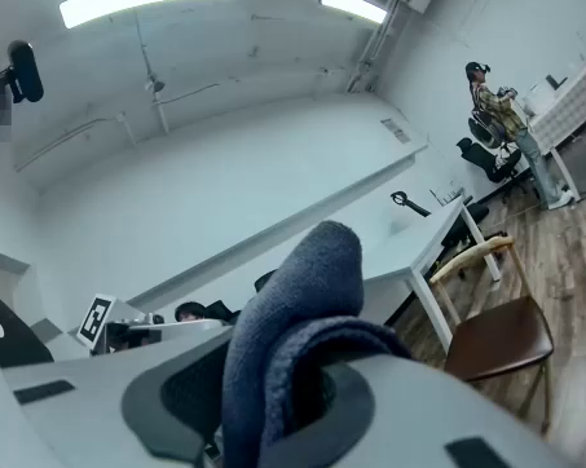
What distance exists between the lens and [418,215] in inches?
100.75

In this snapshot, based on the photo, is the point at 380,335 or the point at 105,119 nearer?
the point at 380,335

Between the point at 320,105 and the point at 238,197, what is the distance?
6.945 feet

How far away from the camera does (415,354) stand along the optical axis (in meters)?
1.229

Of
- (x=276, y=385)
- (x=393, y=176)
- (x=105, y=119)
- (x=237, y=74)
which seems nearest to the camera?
(x=276, y=385)

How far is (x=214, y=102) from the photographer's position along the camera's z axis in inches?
72.71

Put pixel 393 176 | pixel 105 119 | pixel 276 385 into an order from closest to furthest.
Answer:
pixel 276 385
pixel 105 119
pixel 393 176

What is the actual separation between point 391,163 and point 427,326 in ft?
6.977

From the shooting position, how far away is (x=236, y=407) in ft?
0.229

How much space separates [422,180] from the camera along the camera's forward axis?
9.614 ft

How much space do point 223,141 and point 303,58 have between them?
1659 mm

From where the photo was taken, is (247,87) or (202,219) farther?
(247,87)

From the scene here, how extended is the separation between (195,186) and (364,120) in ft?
9.118

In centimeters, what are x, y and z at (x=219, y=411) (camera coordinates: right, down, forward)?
(-3.3, 8.9, 7.2)

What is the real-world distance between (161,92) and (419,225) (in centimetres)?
264.2

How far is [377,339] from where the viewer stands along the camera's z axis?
0.268 feet

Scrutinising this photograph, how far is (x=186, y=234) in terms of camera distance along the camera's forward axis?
4.687 ft

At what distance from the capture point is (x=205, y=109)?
72.38 inches

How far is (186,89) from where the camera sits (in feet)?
5.022

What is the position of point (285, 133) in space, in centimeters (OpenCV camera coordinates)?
(-6.6, -120.1, 219.8)

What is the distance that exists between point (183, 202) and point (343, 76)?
10.669 feet

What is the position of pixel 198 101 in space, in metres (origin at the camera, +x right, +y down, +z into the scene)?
(-0.966, -1.453, 1.705)

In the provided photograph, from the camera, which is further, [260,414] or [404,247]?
[404,247]
